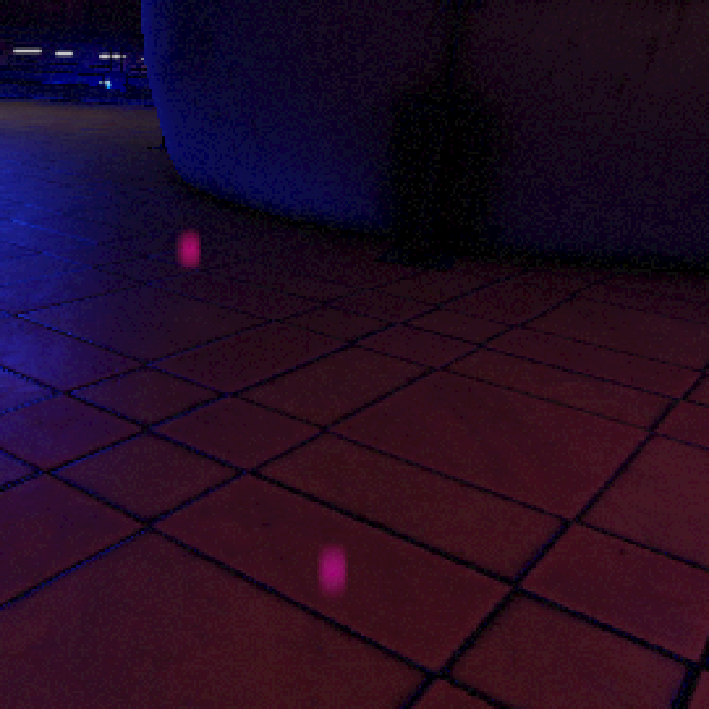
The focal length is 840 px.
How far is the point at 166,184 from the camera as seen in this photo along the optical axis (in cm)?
770

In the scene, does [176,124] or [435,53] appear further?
[176,124]

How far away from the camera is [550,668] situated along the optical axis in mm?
1921

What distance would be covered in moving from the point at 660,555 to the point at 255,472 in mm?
1192

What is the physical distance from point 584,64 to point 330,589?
421 cm

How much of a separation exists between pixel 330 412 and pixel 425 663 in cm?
137

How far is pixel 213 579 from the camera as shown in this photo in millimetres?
2058

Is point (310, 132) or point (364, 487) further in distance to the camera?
point (310, 132)

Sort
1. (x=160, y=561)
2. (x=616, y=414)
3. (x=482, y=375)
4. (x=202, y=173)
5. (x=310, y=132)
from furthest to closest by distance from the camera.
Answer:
(x=202, y=173), (x=310, y=132), (x=482, y=375), (x=616, y=414), (x=160, y=561)

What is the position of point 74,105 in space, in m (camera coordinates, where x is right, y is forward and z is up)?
(-5.28, 15.21, 4.60)

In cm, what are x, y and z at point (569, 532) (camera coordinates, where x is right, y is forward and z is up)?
(60, 251, -52)

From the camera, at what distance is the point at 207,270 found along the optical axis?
193 inches

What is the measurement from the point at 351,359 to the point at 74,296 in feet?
5.00

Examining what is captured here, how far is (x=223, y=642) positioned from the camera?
184 cm

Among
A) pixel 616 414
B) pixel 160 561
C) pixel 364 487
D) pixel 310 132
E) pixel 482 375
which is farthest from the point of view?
pixel 310 132

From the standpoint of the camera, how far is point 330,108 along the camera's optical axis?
5862mm

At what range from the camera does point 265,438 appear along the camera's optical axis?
9.39 ft

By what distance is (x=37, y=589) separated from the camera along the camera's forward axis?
1.92 m

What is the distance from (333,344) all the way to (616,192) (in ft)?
9.01

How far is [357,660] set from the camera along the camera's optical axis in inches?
72.9

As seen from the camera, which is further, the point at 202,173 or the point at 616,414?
the point at 202,173

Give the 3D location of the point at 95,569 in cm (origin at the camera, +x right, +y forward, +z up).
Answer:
(-66, 203, -55)

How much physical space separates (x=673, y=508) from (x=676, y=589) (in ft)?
1.56
